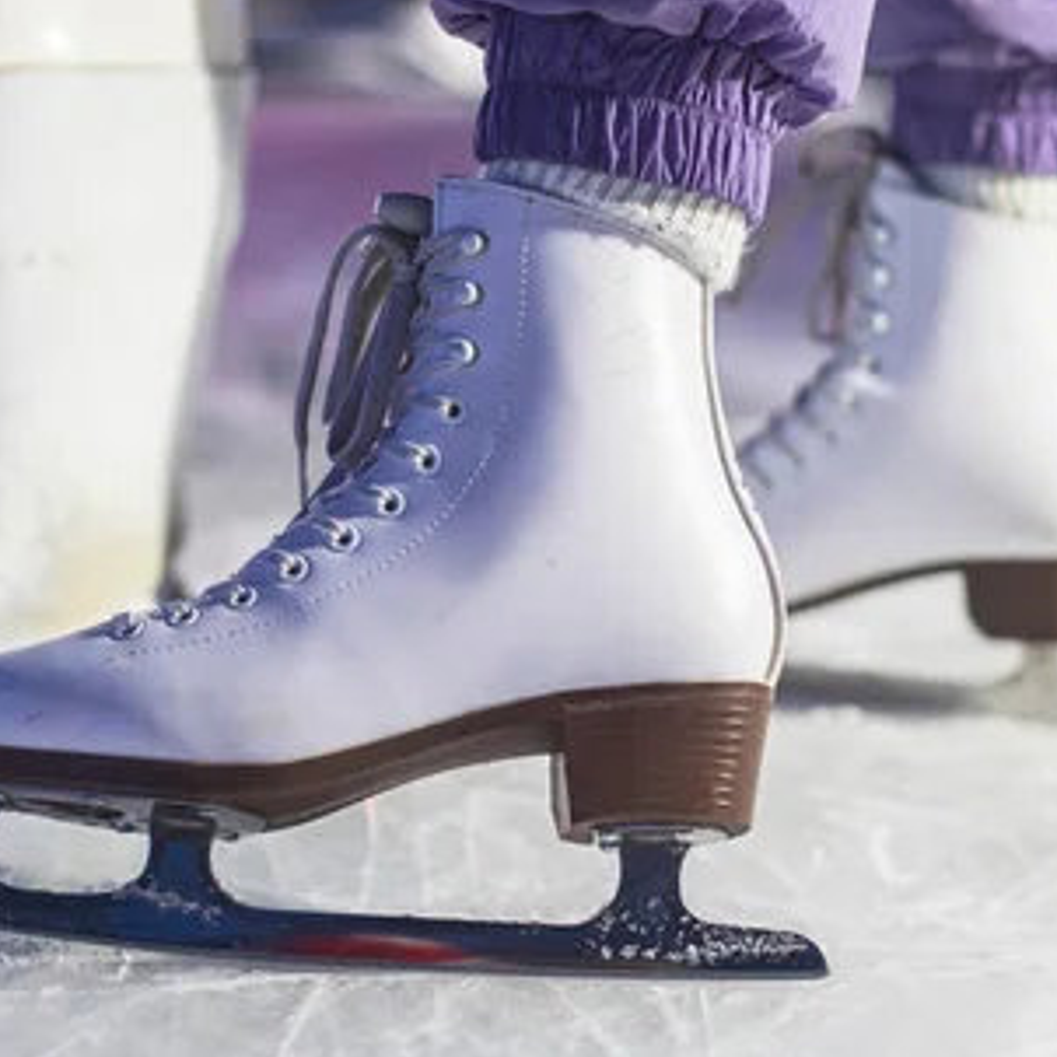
Q: Calculate the distance from the elastic ankle cuff at <1009, 120> to the white ice skate boot at <425, 610>. I need it in inches.
A: 15.9
Q: Compute the depth of the purple snow pants cuff at <631, 106> in camera coordinates. I need it in inches.
A: 41.0
Q: From this vantage point, how far off is the elastic ankle cuff at <1009, 120>? I need it in inches.
A: 52.6
Q: Work out which of the second white ice skate at <960, 435> and the metal skate blade at <344, 936> is closer to the camera.
A: metal skate blade
